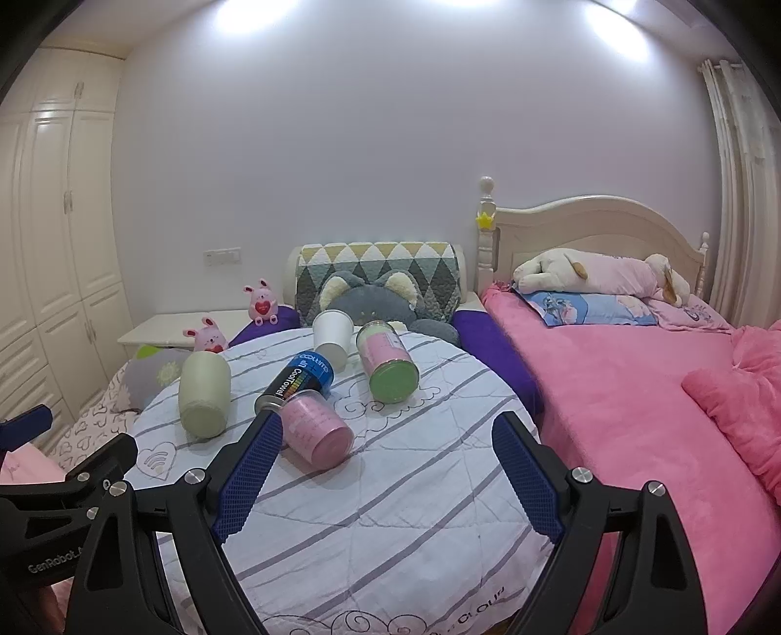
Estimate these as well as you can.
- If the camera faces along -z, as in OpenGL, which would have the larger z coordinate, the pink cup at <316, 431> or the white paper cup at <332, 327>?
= the pink cup
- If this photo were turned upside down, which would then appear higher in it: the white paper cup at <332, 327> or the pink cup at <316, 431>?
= the pink cup
